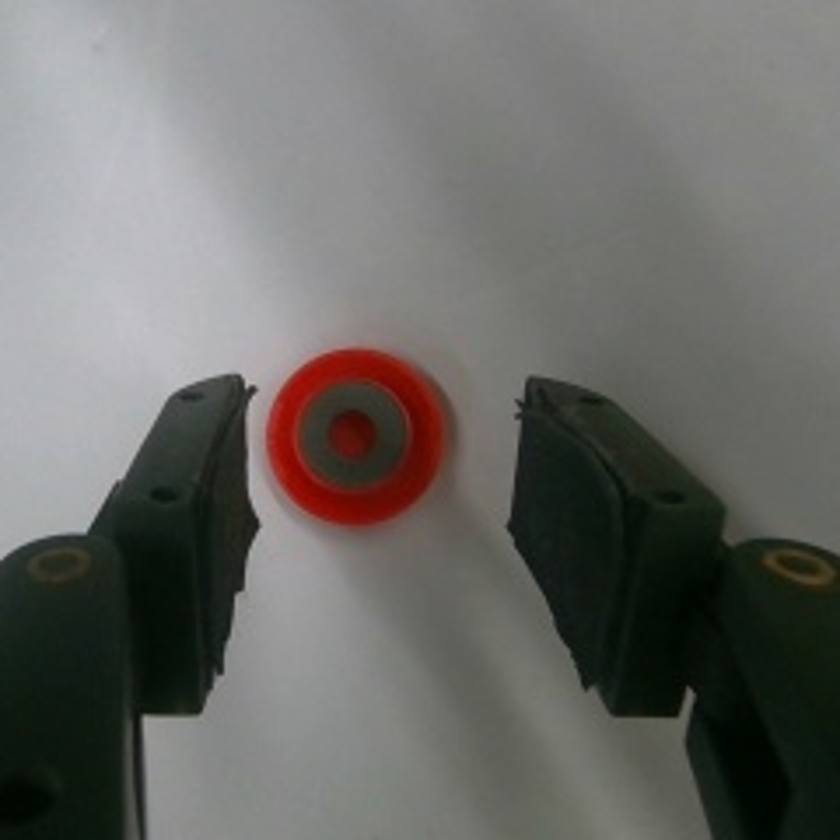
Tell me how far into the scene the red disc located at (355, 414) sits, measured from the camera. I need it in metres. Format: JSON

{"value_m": 0.127}

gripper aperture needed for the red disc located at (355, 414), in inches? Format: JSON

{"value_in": 1.2}

